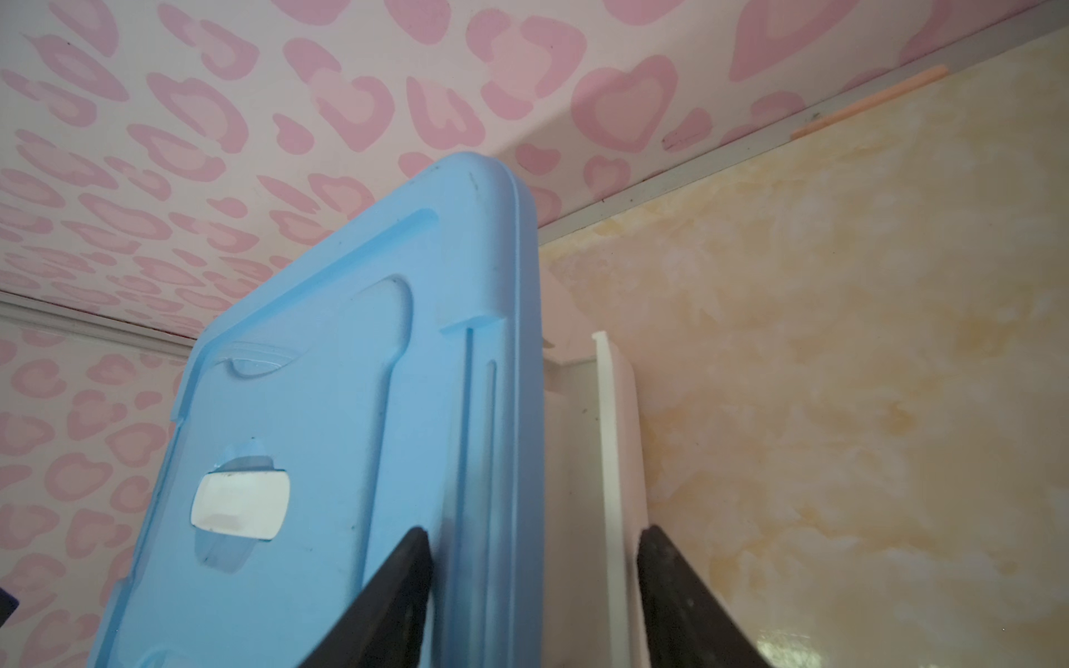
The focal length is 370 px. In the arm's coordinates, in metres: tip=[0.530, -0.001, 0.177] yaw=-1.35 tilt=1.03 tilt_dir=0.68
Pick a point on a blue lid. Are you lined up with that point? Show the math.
Blue lid: pixel (362, 379)
Spot straight below the gripper: (526, 548)
Offset right in the image ≈ -0.066 m
Offset up in the image ≈ 0.050 m
Image right, in the arm's axes = (cos(yaw), sin(yaw)) = (cos(-1.35), sin(-1.35)) = (0.219, -0.976)
Image up, in the arm's axes = (-sin(yaw), cos(yaw)) = (0.976, 0.219)
Move = offset right · image right + offset up · image up = -0.066 · (0.219, -0.976) + 0.050 · (0.976, 0.219) = (0.034, 0.075) m
Goal = tip + move = (0.530, -0.001) + (0.034, 0.075) = (0.564, 0.074) m
Distance to move = √(0.034² + 0.075²) = 0.082 m
Lined up (within 0.02 m)? 0.082 ≥ 0.02, so no
